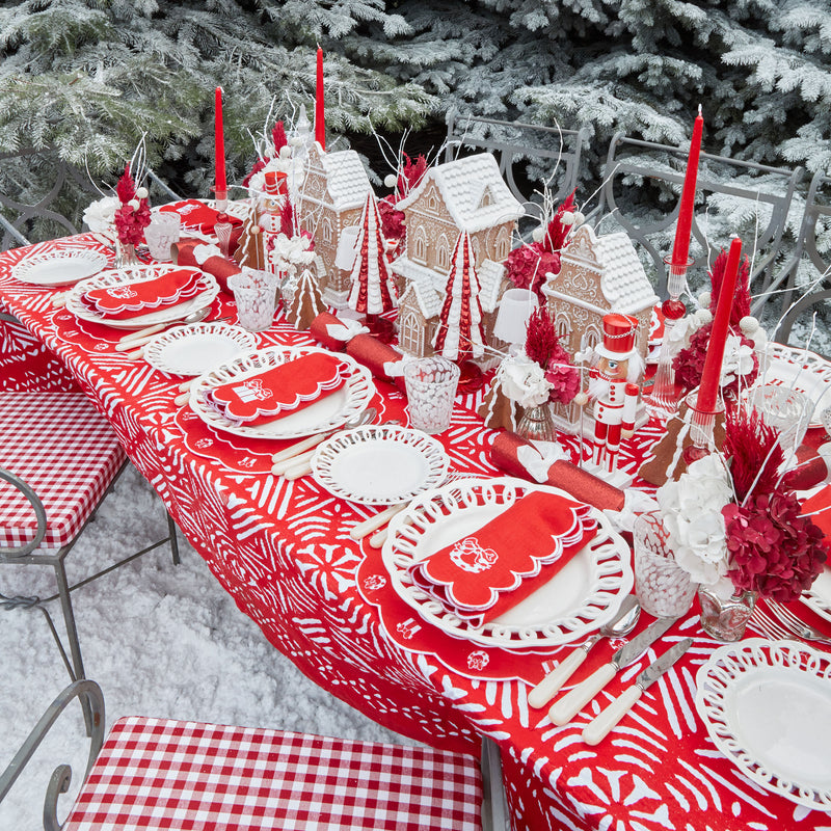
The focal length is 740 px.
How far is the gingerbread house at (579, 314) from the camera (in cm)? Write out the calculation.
Edges: (563, 248), (577, 433)
Actual size ≈ 30.0 cm
Size in pixels = √((577 - 563)² + (433 - 248)²) = 186 px
Distance = focal length × actual size / size in pixels = 740 × 30.0 / 186 = 119.4 cm
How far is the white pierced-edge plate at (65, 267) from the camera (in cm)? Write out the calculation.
Edges: (11, 272), (108, 261)
Actual size ≈ 24.7 cm
Size in pixels = √((108 - 11)² + (272 - 261)²) = 98 px
Distance = focal length × actual size / size in pixels = 740 × 24.7 / 98 = 186.5 cm
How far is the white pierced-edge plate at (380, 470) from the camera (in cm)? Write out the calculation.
Edges: (310, 464), (449, 464)
Actual size ≈ 21.7 cm
Size in pixels = 449 - 310 = 139 px
Distance = focal length × actual size / size in pixels = 740 × 21.7 / 139 = 115.5 cm
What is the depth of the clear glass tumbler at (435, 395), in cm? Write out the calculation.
Edges: (431, 356), (431, 434)
Actual size ≈ 12.7 cm
Size in pixels = 434 - 356 = 78 px
Distance = focal length × actual size / size in pixels = 740 × 12.7 / 78 = 120.5 cm
